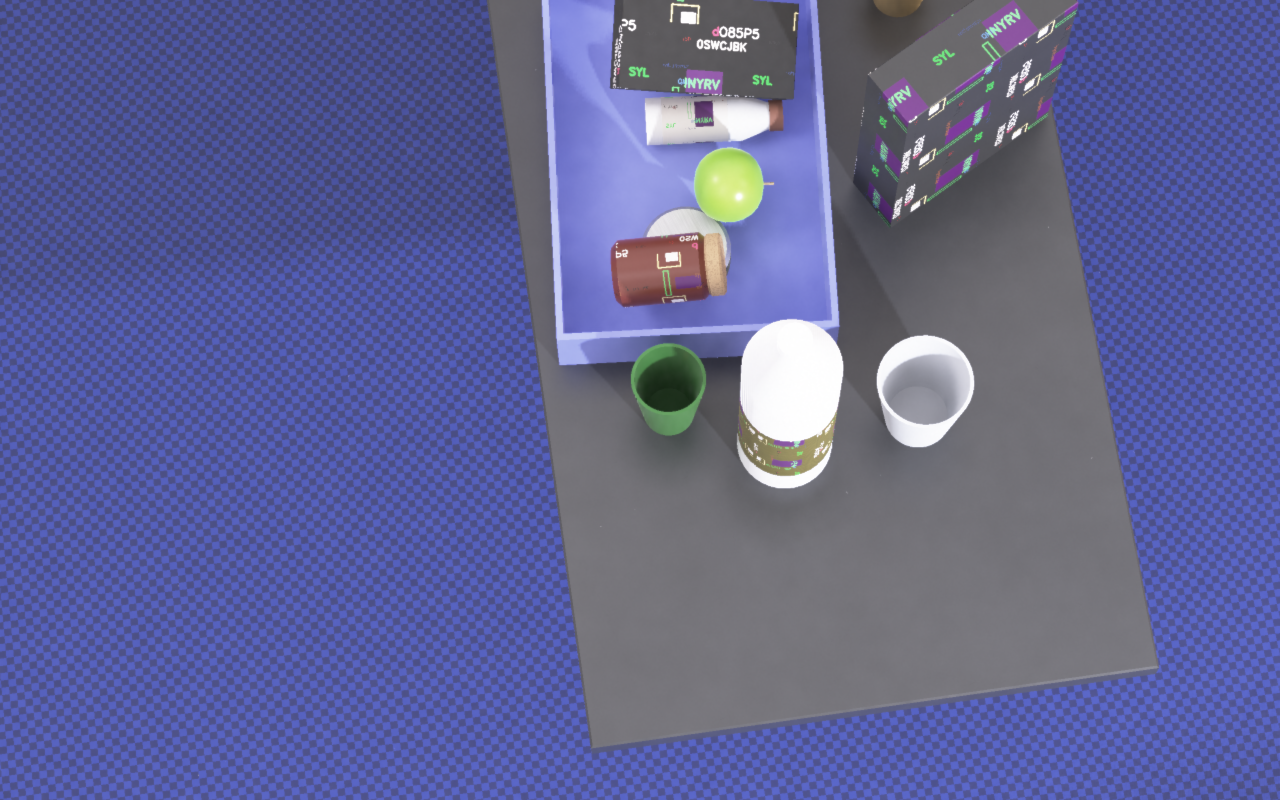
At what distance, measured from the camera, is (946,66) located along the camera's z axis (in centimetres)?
296.9

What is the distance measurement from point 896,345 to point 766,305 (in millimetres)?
171

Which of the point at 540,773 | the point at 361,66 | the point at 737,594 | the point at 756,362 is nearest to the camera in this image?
the point at 756,362

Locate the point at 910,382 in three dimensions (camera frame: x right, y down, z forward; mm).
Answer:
(252, -16, 3152)

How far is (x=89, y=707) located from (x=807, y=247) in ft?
3.372

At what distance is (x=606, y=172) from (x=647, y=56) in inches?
5.47

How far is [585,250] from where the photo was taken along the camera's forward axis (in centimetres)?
320.6

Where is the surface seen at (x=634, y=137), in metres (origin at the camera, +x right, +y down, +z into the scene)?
(-0.005, -0.252, 3.239)

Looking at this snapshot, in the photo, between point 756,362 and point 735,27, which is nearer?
point 756,362

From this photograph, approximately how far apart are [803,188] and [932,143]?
0.198 m

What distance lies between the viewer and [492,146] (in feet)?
12.750

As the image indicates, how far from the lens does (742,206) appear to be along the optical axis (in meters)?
3.142

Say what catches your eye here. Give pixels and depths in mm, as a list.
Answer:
- box (705,47): 3157 mm
- cup (923,389): 3161 mm

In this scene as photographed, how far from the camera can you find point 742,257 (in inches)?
126.08

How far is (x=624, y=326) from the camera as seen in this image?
10.445 feet

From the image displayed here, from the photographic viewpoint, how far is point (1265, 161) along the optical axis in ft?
12.697

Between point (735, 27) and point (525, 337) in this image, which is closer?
point (735, 27)

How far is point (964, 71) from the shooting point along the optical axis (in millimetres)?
2967
